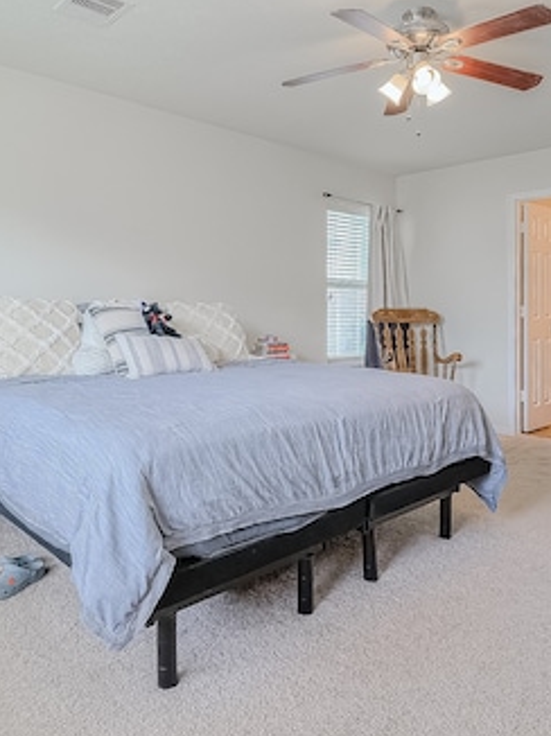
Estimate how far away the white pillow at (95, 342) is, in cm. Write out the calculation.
Endpoints: (84, 312), (106, 374)
Real size ~ 35.9 cm
Size in the image = sqrt((106 - 84)**2 + (374 - 312)**2) = 66 px
Focal length ~ 600 px
Distance from the camera = focal length * real size / size in the image = 600 * 35.9 / 66 = 326.4 cm
